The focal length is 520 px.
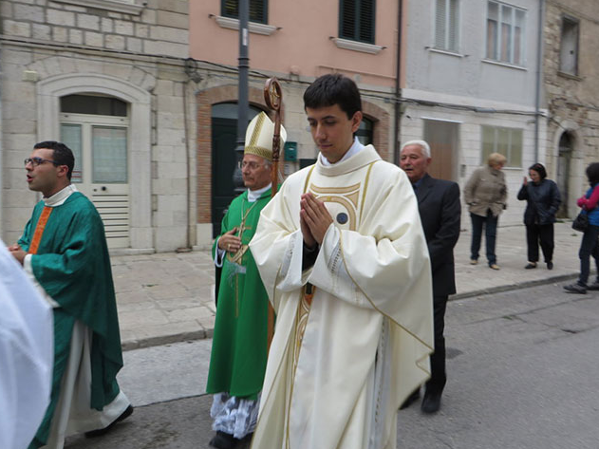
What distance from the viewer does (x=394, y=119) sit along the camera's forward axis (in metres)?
12.7

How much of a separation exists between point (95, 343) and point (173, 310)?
289 centimetres

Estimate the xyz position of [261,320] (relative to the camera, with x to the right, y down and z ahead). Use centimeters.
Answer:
(-23, 58, 313)

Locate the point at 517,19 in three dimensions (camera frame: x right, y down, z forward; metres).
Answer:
(6.36, -5.97, 15.10)

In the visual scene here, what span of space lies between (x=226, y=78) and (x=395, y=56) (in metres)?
4.66

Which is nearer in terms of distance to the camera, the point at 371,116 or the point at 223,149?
the point at 223,149

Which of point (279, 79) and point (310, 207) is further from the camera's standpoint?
point (279, 79)

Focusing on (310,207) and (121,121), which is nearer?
(310,207)

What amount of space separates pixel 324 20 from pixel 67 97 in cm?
568

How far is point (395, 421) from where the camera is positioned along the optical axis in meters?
2.39

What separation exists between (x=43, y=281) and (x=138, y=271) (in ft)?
17.7

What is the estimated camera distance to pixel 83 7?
8667 millimetres

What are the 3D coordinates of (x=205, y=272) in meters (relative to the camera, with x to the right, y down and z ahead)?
(-1.47, 0.75, 8.05)

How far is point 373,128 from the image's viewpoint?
41.2ft

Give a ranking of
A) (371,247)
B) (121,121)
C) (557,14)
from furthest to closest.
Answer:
(557,14) > (121,121) > (371,247)

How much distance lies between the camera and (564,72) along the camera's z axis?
16667mm

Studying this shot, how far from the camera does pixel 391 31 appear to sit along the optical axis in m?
12.4

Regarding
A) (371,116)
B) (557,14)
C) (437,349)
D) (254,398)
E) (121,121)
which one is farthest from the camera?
(557,14)

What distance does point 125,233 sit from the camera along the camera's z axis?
9.50 m

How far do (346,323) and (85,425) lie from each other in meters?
2.00

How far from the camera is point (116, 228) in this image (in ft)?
30.9

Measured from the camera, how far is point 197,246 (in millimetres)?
9964

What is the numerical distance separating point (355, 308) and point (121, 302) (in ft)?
15.9
